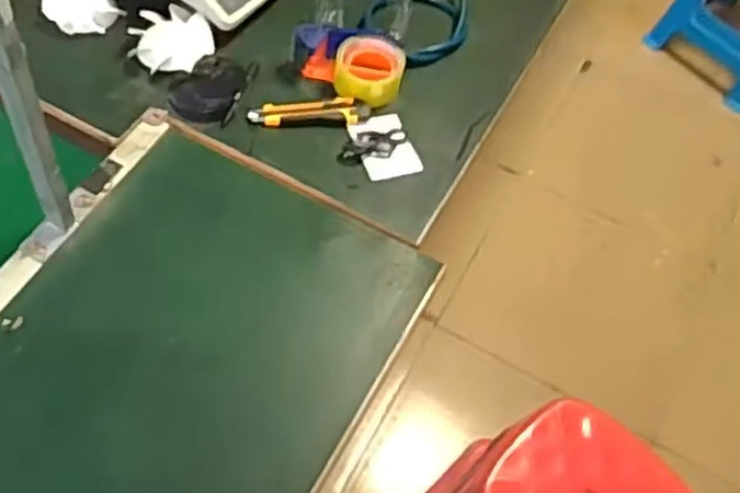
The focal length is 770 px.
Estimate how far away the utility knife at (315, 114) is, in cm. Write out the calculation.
Edge pixels: (246, 115), (370, 110)
Real size across the view ≈ 16.4 cm
Apparent size = sqrt((370 - 246)^2 + (115 - 110)^2) = 124 px
Depth = focal length * real size / apparent size = 770 * 16.4 / 124 = 101.8 cm
